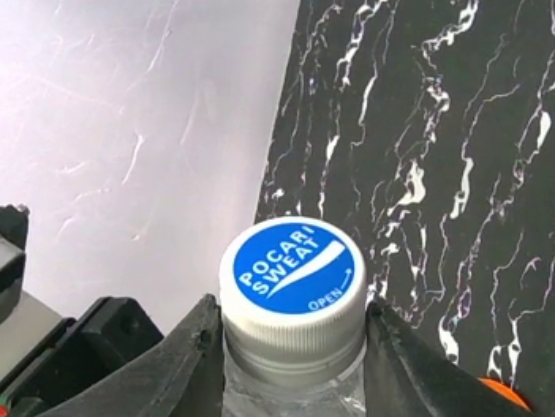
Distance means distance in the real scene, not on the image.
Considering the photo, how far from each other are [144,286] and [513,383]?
0.467 meters

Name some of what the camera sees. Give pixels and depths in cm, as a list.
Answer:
- blue Pocari Sweat cap (291, 278): 12.9 cm

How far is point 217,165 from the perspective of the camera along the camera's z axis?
77.9 centimetres

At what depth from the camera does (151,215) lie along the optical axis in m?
0.750

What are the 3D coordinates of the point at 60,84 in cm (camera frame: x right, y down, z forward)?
(-22.3, -12.8, 65.2)

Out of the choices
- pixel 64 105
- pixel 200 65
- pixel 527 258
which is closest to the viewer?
pixel 527 258

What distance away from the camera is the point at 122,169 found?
0.714 m

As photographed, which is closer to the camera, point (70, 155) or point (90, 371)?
point (90, 371)

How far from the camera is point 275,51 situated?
2.540 feet

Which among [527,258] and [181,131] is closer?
[527,258]

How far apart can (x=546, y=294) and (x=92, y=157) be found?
1.594 feet

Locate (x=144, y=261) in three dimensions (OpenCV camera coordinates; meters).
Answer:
(-0.162, 0.065, 0.763)

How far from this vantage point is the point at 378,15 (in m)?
0.605

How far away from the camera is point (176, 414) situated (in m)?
0.080

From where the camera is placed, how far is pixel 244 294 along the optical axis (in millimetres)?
127

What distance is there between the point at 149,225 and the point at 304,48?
0.907ft

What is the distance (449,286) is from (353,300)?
413mm

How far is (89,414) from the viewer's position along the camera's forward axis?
79 mm
